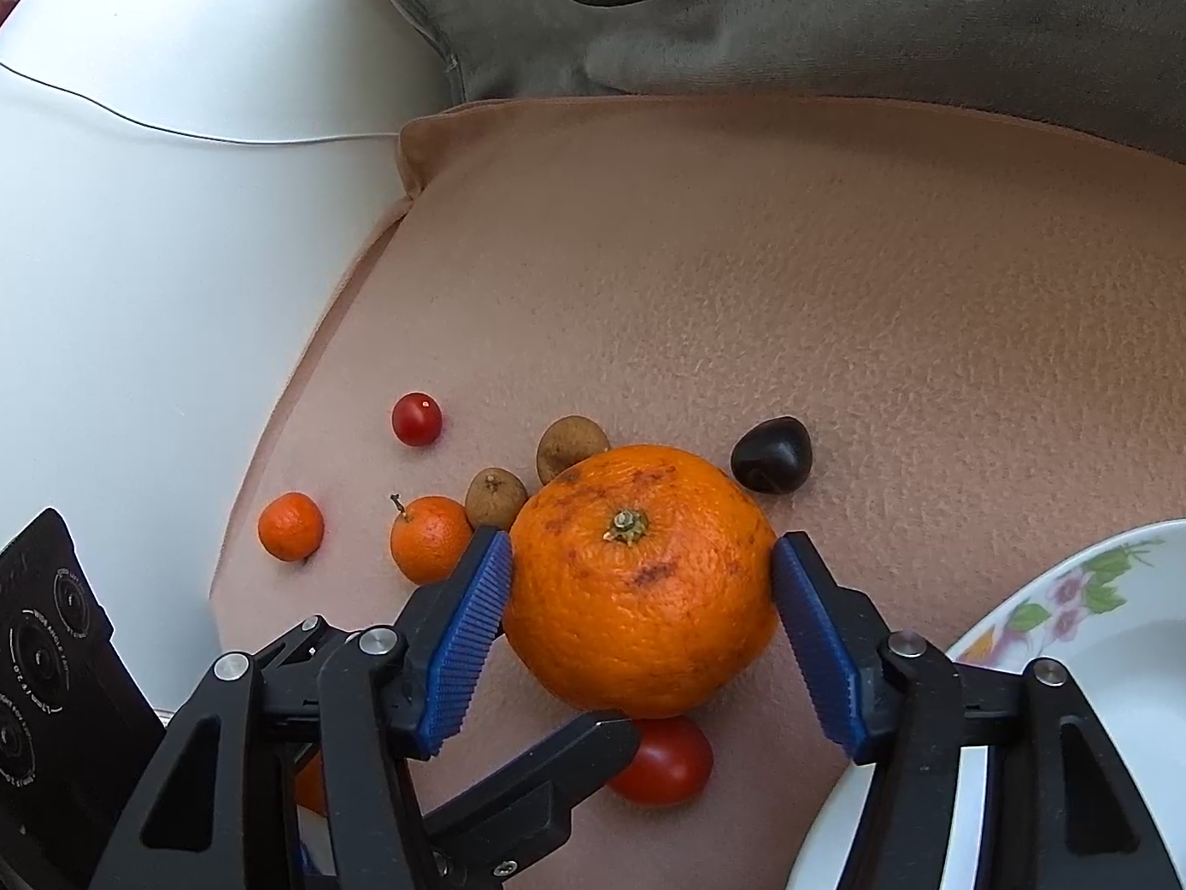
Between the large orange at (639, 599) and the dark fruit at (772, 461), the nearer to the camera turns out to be the large orange.
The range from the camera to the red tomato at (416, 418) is 23 cm.
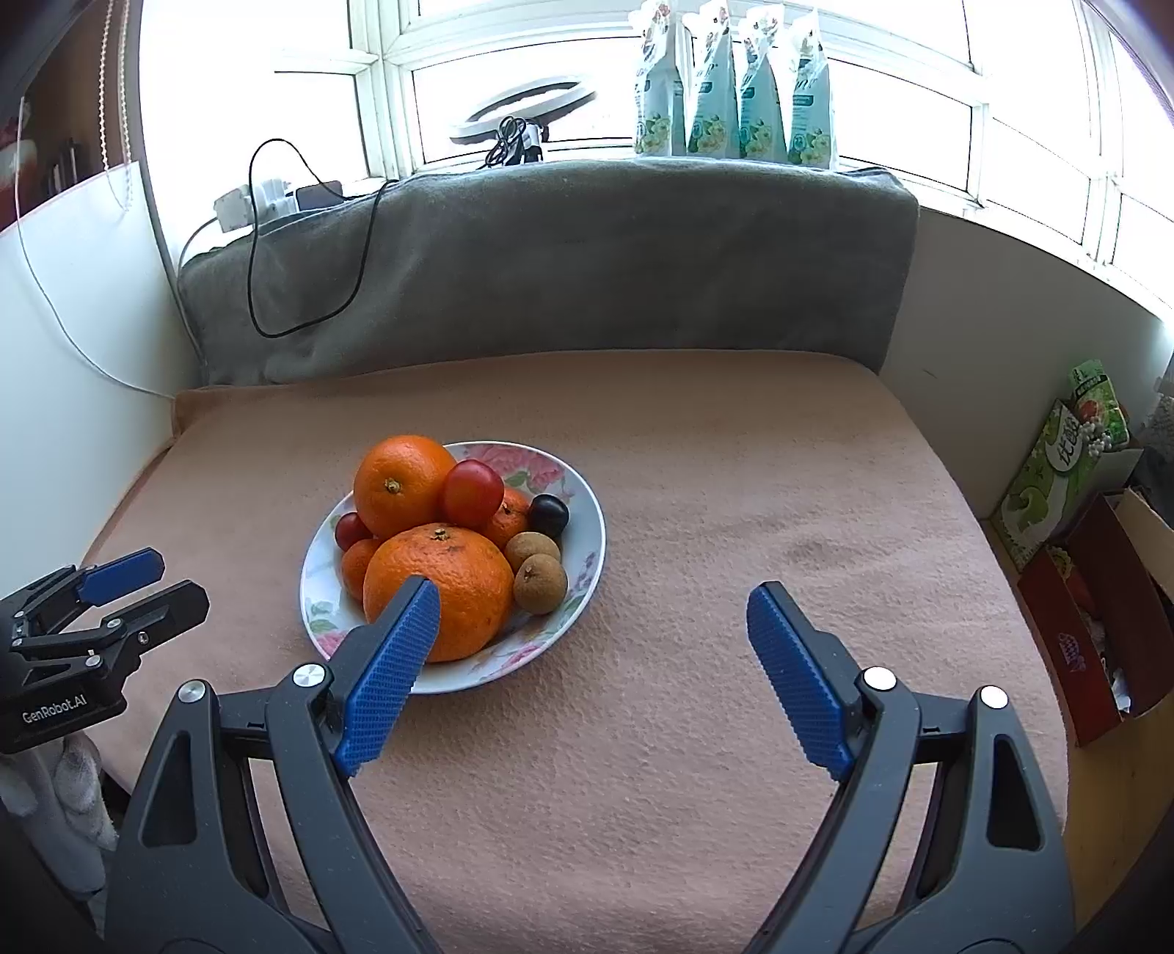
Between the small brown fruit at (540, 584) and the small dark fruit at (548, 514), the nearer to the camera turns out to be the small brown fruit.
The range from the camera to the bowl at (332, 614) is 21 cm.
